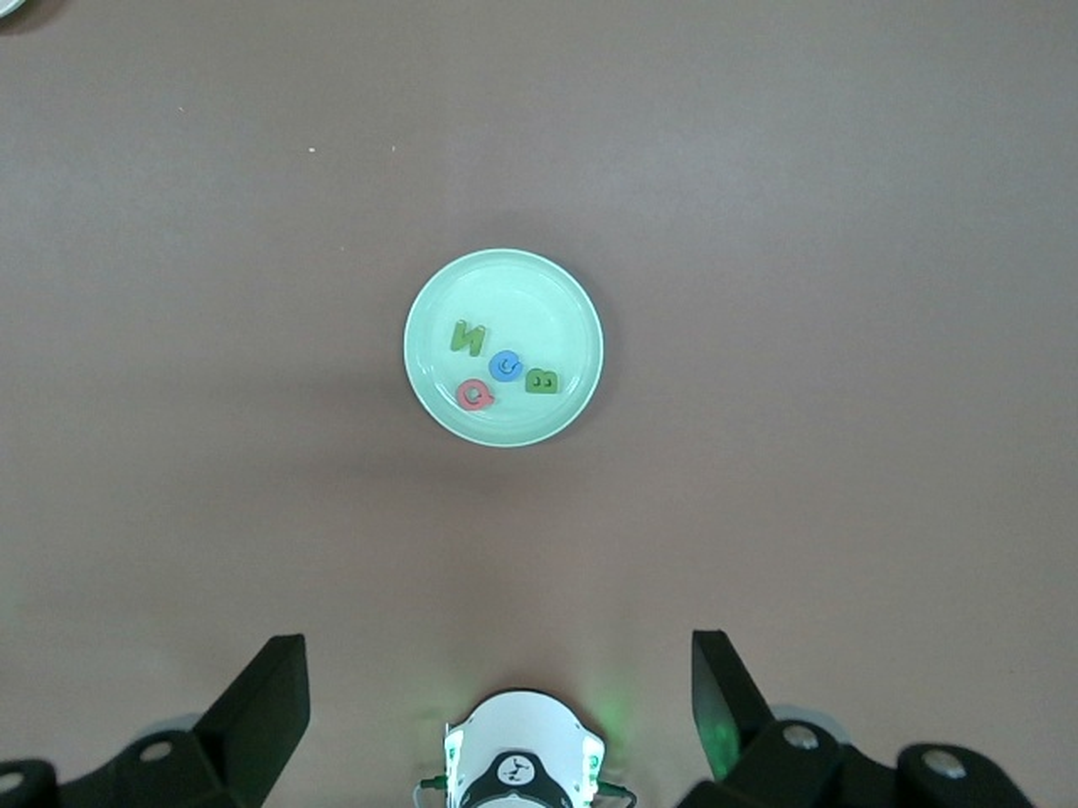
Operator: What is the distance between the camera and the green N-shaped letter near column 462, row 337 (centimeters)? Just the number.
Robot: 66.8
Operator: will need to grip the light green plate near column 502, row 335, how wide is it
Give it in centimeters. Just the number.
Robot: 19.7
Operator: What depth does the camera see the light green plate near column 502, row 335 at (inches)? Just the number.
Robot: 26.2
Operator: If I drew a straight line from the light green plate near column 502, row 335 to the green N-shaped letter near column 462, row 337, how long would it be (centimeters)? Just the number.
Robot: 4.1
